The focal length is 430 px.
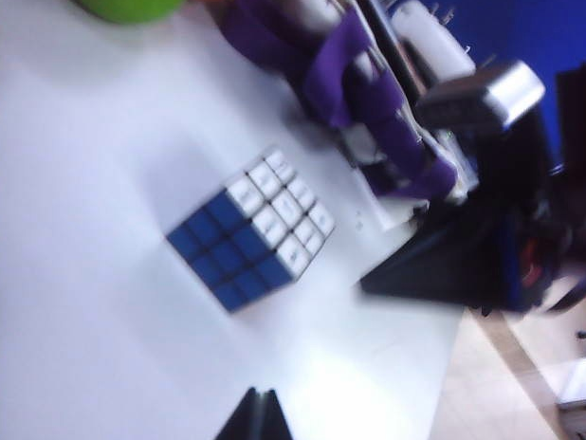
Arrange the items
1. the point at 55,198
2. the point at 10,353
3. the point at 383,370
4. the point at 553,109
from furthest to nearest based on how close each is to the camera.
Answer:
the point at 553,109 > the point at 383,370 > the point at 55,198 > the point at 10,353

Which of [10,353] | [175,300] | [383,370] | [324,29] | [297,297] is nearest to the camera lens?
[10,353]

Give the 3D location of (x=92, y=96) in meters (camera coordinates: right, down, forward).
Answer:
(-0.109, -0.067, 0.238)

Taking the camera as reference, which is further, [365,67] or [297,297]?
[365,67]

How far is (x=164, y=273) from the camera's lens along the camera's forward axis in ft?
0.73

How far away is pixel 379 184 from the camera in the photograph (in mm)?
411

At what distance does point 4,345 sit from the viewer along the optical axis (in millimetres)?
162

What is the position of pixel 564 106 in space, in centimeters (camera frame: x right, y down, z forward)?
(17.2, -7.2, 27.0)

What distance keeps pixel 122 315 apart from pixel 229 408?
0.07 meters

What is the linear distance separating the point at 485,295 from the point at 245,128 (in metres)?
0.20

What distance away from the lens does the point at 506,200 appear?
236 mm

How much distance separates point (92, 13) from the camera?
26.2 centimetres

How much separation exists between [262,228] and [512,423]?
2.19 meters

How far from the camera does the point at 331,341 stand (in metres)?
0.29

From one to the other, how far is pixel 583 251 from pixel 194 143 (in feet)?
0.75

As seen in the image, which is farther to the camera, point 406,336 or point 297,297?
point 406,336

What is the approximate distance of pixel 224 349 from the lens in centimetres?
22.9

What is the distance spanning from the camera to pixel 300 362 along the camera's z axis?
10.28 inches

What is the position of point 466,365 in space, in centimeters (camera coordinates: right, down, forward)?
(74.4, 62.6, 183.9)

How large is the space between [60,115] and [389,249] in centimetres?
28.2

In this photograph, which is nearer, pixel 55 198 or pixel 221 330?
pixel 55 198

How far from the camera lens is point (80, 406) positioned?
0.17 m

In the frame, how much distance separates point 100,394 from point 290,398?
0.347 feet
